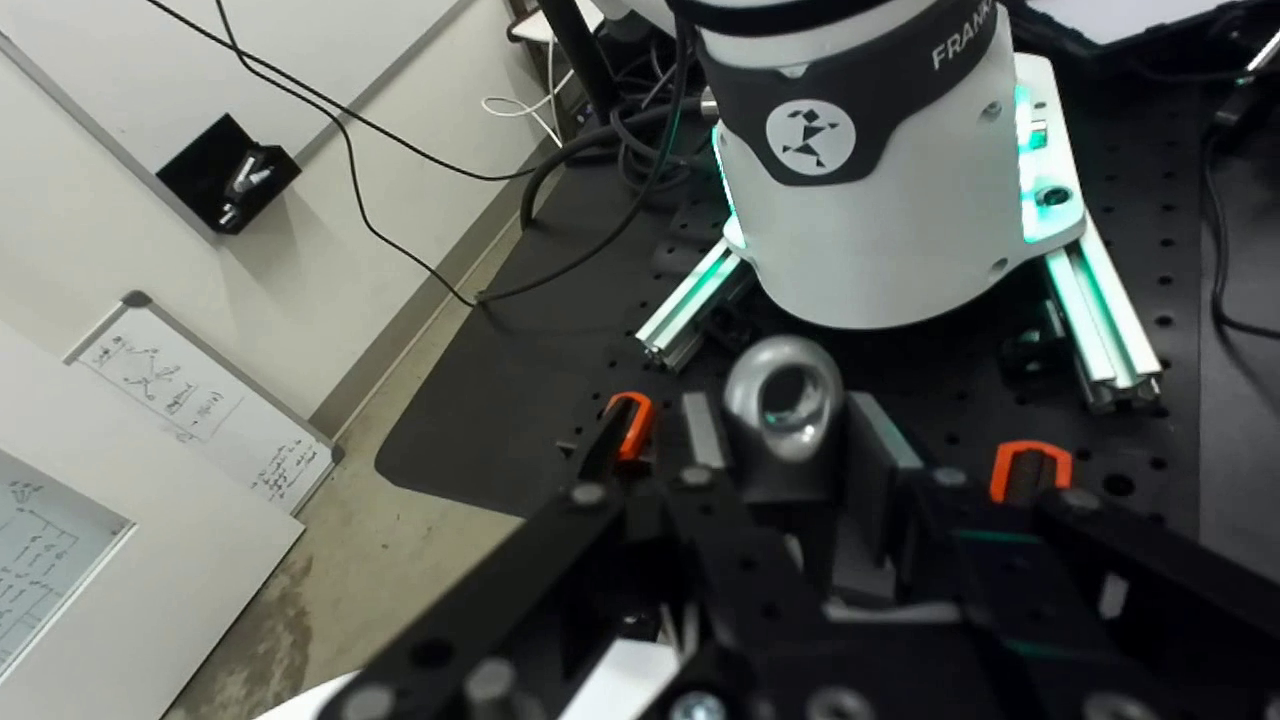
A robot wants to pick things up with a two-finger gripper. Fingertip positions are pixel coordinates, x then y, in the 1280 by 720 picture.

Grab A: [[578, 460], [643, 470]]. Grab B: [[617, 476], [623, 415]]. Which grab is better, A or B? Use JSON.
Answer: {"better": "A", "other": "too_narrow"}

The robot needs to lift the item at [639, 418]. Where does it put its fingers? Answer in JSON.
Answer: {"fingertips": [[565, 452], [666, 459]]}

